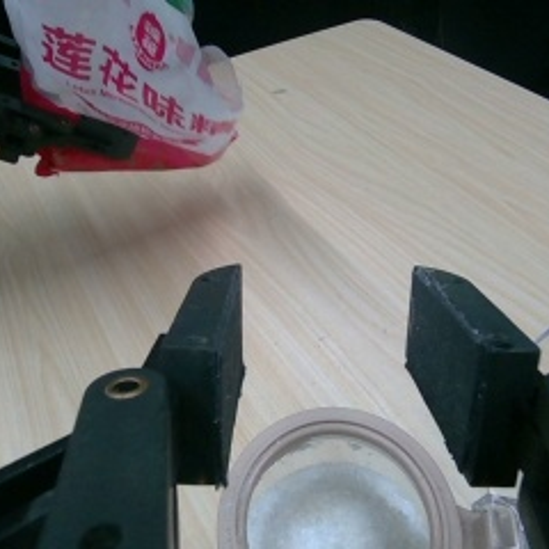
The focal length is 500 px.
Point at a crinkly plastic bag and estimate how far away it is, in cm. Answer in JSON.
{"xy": [120, 67], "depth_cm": 30.0}
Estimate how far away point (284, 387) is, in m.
0.297
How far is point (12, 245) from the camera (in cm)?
39.2
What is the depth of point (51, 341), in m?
0.326
